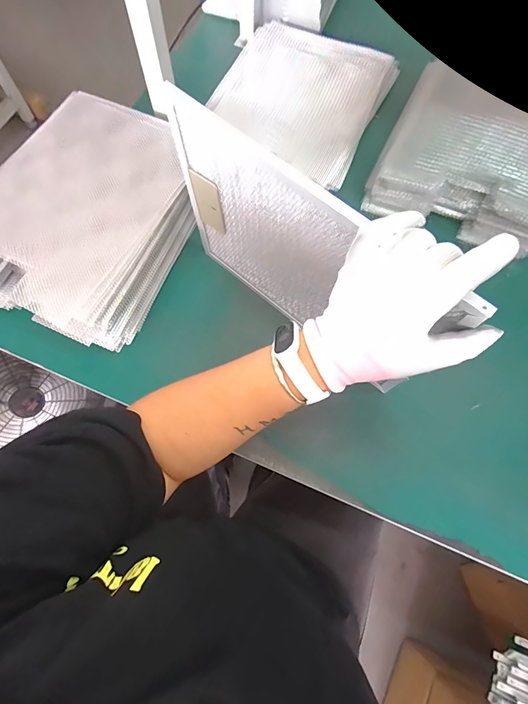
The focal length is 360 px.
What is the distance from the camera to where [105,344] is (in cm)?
48.2

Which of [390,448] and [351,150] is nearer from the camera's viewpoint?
[351,150]

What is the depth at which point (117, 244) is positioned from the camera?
478 mm

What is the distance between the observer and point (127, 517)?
0.961ft

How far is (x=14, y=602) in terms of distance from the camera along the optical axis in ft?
0.659

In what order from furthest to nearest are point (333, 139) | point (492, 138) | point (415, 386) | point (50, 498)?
point (415, 386) > point (333, 139) > point (492, 138) > point (50, 498)

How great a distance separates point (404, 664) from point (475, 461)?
746 mm

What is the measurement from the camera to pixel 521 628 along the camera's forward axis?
897mm

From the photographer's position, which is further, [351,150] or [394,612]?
[394,612]

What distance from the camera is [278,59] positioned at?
66.9 cm

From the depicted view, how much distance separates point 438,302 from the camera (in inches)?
9.74

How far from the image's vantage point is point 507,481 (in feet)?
1.774

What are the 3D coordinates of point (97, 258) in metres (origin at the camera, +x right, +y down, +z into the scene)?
(-0.217, -0.122, 0.472)

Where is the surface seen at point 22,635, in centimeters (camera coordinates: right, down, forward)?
(-12.7, 14.9, 19.0)

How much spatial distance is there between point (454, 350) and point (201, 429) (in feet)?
0.735

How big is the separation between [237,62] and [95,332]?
570 millimetres

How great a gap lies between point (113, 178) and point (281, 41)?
17.90 inches

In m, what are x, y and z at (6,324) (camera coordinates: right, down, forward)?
(-0.375, -0.041, 0.527)

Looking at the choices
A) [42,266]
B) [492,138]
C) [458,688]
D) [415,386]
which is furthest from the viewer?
[458,688]

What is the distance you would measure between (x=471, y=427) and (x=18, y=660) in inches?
24.94

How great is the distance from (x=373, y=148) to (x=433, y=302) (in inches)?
20.05

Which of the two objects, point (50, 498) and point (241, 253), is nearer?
point (50, 498)

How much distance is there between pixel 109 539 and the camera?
0.900 feet
